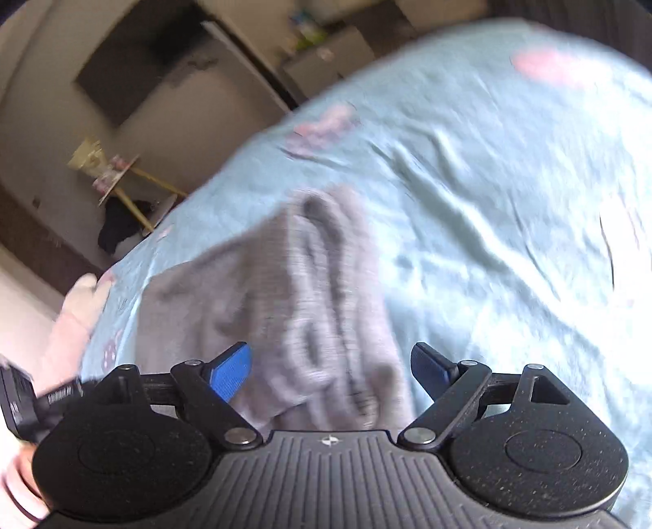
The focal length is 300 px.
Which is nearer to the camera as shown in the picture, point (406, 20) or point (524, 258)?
point (524, 258)

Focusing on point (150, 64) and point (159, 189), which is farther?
point (159, 189)

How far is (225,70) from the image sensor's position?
1.44 meters

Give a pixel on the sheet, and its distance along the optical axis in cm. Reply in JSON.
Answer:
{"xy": [489, 183], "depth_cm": 21.9}

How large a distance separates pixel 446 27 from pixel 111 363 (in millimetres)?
1576

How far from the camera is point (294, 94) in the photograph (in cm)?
139.0

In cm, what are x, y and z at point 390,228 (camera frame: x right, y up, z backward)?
(5.3, 4.1, -26.3)

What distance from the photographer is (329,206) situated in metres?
0.21

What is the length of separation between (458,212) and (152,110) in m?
2.08

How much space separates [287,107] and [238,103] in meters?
0.40

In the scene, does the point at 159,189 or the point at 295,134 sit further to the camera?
the point at 159,189

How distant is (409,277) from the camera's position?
8.63 inches

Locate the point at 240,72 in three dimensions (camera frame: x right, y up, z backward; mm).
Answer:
(-535, 1209, -1456)

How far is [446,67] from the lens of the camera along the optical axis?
35.7 cm

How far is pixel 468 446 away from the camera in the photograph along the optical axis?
51 millimetres

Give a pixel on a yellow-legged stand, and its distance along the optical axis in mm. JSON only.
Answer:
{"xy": [118, 174], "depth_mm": 1498}

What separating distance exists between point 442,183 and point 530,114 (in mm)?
130

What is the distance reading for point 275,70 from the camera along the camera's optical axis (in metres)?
1.32

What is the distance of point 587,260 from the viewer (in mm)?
140
